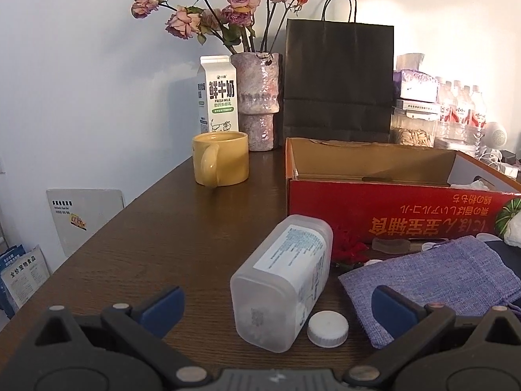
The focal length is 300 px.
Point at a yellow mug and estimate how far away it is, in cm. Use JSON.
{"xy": [221, 158], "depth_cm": 44.8}
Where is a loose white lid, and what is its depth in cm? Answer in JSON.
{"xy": [328, 328], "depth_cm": 19.1}
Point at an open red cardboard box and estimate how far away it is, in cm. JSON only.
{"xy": [398, 209], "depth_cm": 28.5}
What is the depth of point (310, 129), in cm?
66.1
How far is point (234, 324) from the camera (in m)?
0.21
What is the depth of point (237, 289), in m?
0.17
